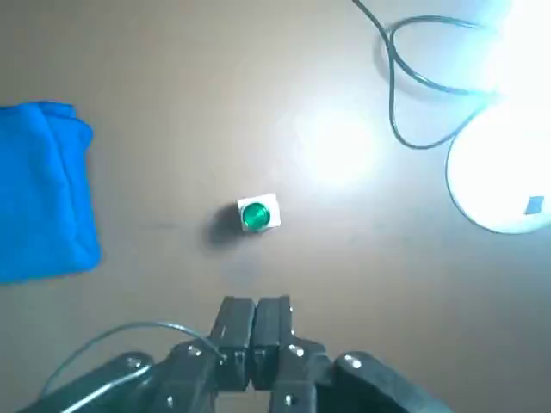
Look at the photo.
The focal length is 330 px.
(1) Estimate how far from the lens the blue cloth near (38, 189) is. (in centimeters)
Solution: ~32.8 cm
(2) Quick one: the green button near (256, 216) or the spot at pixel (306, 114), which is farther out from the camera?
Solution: The spot at pixel (306, 114)
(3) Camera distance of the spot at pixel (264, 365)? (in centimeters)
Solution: ~10.9 cm
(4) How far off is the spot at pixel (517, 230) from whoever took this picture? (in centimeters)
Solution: ~35.3 cm
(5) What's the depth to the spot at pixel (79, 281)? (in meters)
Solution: ~0.368 m
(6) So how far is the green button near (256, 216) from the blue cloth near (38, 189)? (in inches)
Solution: ~8.9 in
